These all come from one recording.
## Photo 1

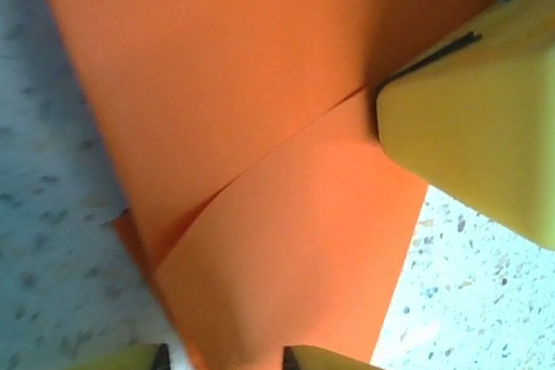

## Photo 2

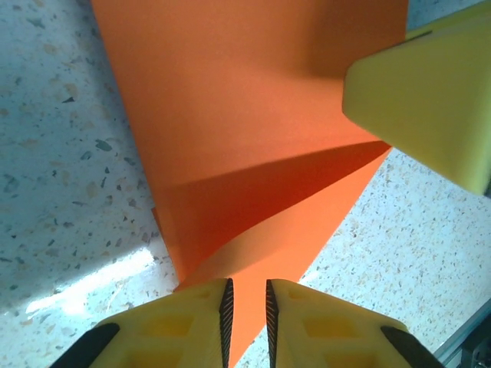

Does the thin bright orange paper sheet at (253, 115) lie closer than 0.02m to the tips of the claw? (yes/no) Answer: No.
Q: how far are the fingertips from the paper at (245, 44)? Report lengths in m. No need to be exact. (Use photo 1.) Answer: 0.06m.
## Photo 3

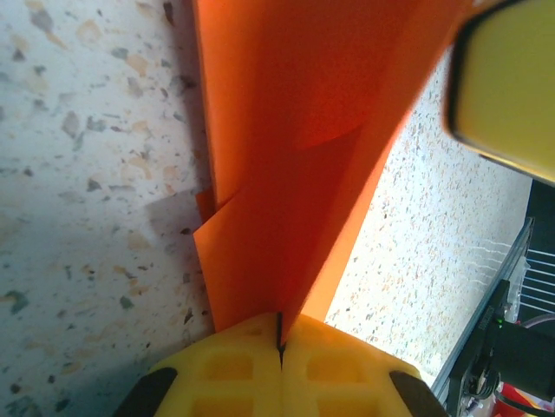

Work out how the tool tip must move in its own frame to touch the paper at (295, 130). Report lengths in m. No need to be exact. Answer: Right by 0.00m, up by 0.05m, forward by 0.01m.
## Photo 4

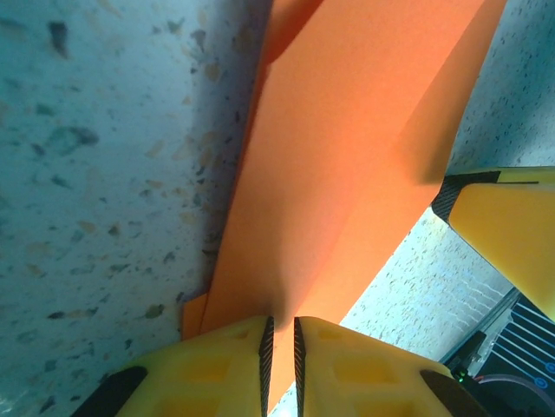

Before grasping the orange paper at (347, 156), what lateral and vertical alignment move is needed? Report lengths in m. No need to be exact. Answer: Right by 0.01m, up by 0.05m.
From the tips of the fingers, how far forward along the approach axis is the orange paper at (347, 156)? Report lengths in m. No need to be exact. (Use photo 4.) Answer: 0.01m.
